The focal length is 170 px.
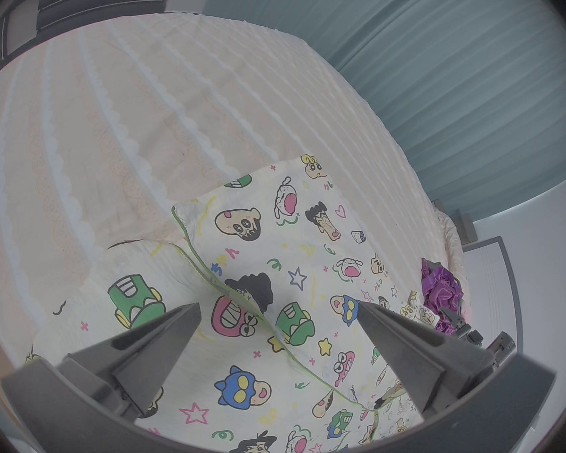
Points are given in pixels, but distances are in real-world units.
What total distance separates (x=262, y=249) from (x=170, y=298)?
101mm

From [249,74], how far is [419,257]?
2.287 ft

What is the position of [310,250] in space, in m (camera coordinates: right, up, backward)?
(0.035, -0.030, -0.221)

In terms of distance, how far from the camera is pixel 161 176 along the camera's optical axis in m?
0.145

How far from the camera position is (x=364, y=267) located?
0.905 feet

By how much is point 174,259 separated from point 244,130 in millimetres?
193

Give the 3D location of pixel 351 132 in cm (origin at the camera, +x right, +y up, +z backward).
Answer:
(20.9, 28.2, -46.3)

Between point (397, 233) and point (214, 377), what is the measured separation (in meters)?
0.483

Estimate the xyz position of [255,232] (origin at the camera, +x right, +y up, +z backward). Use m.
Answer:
(-0.030, -0.006, -0.186)

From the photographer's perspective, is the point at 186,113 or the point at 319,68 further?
the point at 319,68

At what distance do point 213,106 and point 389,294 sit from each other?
447mm

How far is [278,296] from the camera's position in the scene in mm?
177

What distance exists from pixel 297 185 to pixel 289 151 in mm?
67

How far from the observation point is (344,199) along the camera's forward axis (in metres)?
0.309

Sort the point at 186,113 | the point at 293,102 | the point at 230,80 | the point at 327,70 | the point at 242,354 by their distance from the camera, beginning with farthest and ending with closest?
the point at 327,70 > the point at 293,102 > the point at 230,80 > the point at 186,113 > the point at 242,354

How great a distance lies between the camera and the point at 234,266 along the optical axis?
16.1 centimetres

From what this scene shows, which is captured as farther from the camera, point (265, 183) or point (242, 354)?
point (265, 183)

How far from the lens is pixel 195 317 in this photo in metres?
0.091

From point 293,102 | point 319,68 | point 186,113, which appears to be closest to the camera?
point 186,113

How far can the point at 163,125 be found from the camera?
0.157 m

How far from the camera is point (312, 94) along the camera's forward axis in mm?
414

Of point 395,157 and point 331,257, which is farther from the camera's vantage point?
point 395,157

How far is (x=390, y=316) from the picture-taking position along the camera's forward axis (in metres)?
0.071
